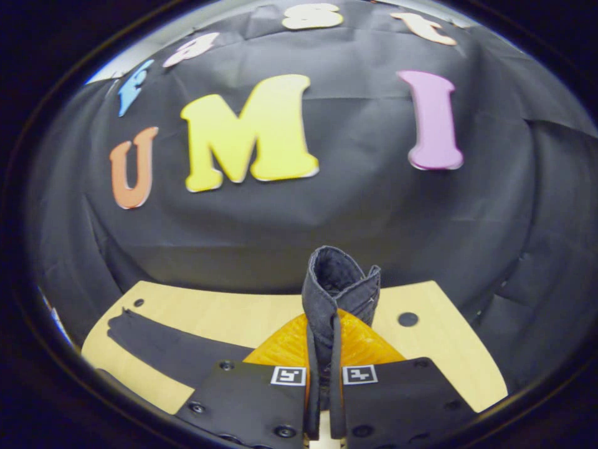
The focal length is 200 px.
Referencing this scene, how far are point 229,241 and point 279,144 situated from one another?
347 millimetres

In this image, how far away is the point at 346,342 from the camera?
0.281ft

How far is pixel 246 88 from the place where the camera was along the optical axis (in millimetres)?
425

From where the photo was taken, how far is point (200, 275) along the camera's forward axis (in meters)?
0.657

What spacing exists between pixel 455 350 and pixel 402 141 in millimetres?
593

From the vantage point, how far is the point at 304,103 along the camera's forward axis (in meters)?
0.426

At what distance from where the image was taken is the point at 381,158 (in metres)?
0.446

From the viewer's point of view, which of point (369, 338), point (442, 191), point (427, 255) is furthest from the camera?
point (427, 255)

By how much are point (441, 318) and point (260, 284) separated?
57.0cm

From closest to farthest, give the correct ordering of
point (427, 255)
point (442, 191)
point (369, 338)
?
point (369, 338) < point (442, 191) < point (427, 255)

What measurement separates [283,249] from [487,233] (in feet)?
2.296

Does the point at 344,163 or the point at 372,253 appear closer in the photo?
the point at 344,163

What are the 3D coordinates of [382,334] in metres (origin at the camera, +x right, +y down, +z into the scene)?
(0.186, 0.291, 0.366)

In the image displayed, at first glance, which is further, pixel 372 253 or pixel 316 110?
pixel 372 253

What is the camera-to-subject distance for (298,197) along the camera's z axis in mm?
510

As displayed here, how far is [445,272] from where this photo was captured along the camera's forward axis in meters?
0.539

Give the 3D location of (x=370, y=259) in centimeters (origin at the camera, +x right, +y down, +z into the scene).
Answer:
(21.3, 11.8, 56.2)

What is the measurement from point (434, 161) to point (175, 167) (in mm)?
766

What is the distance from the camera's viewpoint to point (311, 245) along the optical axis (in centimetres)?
55.8

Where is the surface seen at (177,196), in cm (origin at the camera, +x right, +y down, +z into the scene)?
(-39.7, -10.6, 55.2)

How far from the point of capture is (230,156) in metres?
0.493

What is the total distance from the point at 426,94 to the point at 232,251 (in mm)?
793

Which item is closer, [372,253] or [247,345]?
[247,345]
